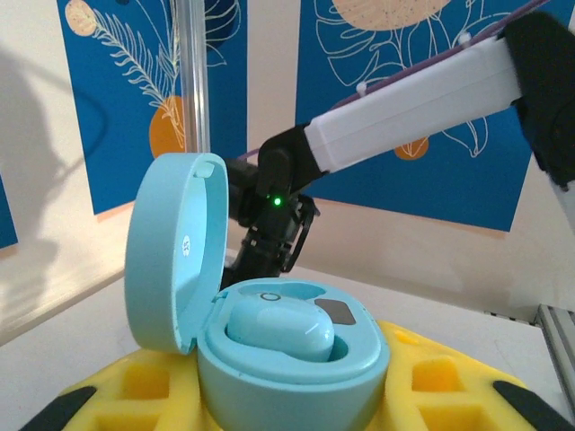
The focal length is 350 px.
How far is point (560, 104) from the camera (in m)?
0.25
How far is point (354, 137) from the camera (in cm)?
33.1
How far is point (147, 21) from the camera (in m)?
0.64
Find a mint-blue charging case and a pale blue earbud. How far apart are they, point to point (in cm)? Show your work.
Mint-blue charging case: at (256, 388), depth ≈ 5.6 cm
Pale blue earbud: at (292, 327), depth ≈ 6.6 cm
Difference in the image plane ≈ 0.9 cm
Depth difference = 6.6 - 5.6 = 1.0 cm
Distance = sqrt(difference in the image plane^2 + depth difference^2) = sqrt(0.9^2 + 1.0^2) = 1.3 cm
